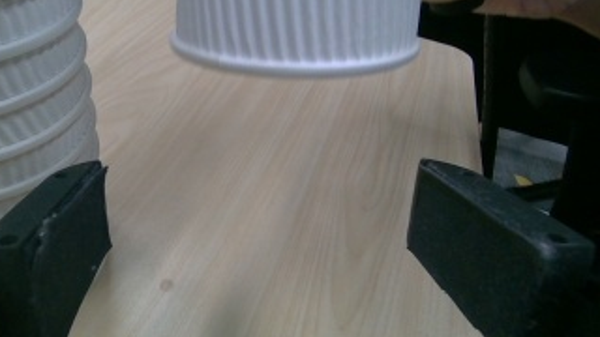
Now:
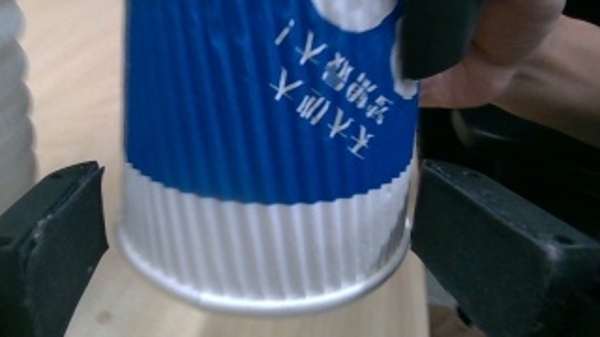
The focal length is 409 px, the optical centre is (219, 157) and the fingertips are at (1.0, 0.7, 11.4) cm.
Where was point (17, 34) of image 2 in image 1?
[77, 12]
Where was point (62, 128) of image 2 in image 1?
[117, 103]
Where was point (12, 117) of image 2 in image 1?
[73, 92]
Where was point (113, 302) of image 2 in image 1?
[174, 269]
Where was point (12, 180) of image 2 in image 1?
[76, 154]
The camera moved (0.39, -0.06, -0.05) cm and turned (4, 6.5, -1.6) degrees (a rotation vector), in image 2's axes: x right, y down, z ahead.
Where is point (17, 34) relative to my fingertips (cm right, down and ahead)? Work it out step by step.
Match in image 1: (77, 12)
Lens distortion: small, but there's too little parallax to triangulate reliably
Depth ≈ 11.9 cm
Right of the camera = (x - centre x) · depth / focal length = (17 - 219) · 11.9 / 409 = -5.9 cm
Down from the camera = (y - centre y) · depth / focal length = (34 - 157) · 11.9 / 409 = -3.6 cm
Offset = (right, down, depth) - fingertips = (-5.9, -3.6, 11.9) - (1.0, 0.7, 11.4) = (-6.9, -4.3, 0.5) cm
Between the fingers? no
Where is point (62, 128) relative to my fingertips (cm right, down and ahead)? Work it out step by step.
Match in image 1: (117, 103)
Lens distortion: small
With the camera's turn undone = (117, 103) rotated by (-4, -6.5, 1.6) degrees = (68, 127)
Disparity in x = 68 - 62 = 6 px, too small to triangulate
Depth ≈ 28.7 cm
Right of the camera = (x - centre x) · depth / focal length = (62 - 219) · 28.7 / 409 = -11.0 cm
Down from the camera = (y - centre y) · depth / focal length = (128 - 157) · 28.7 / 409 = -2.0 cm
Offset = (right, down, depth) - fingertips = (-11.0, -2.0, 28.7) - (1.0, 0.7, 11.4) = (-12.0, -2.7, 17.3) cm
Between the fingers? no
